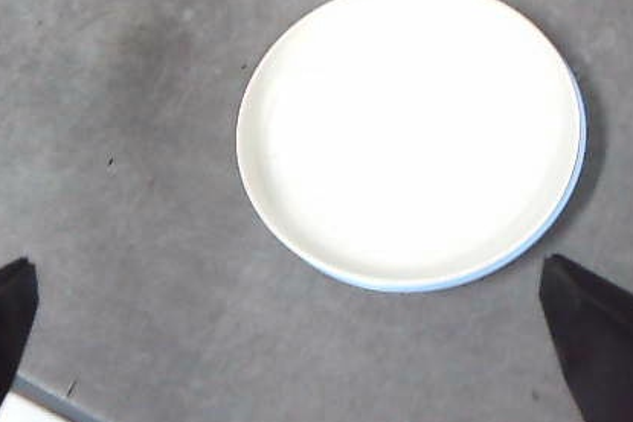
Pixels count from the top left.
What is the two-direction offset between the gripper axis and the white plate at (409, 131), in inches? 3.0 inches right / 3.8 inches down
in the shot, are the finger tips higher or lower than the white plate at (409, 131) lower
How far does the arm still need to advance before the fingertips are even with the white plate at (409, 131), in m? 0.298 meters
